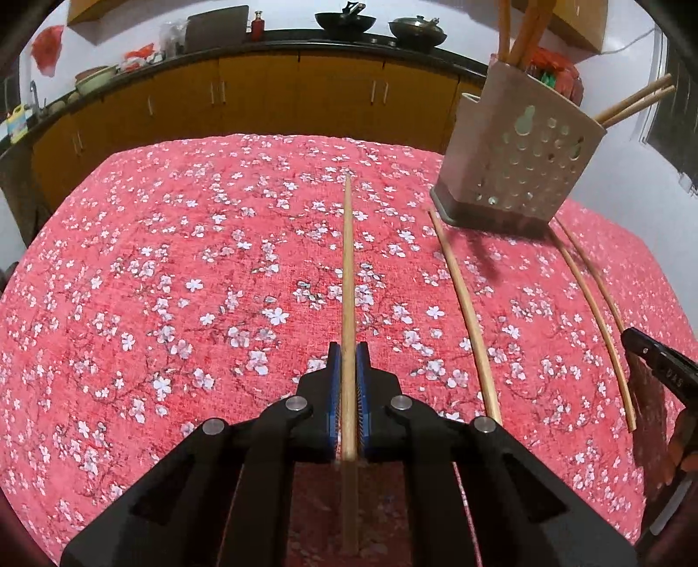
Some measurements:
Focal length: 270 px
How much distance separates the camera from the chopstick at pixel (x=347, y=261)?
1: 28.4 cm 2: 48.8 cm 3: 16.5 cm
3
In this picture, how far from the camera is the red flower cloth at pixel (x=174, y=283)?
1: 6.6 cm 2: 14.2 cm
2
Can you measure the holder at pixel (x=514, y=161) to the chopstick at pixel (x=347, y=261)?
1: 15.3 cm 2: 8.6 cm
1
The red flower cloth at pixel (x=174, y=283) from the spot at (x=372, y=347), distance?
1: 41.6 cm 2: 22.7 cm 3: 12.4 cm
3
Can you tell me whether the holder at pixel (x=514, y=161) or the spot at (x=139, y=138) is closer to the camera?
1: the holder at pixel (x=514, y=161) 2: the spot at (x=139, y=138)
1
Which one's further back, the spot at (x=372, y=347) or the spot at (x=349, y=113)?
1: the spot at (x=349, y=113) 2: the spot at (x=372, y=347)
1
